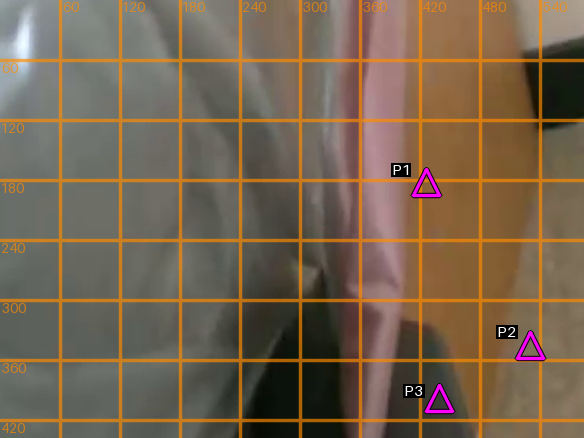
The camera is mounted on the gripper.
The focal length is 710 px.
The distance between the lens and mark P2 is 44.4 centimetres.
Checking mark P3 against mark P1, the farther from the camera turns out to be mark P1.
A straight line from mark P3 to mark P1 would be 28.1 centimetres long.
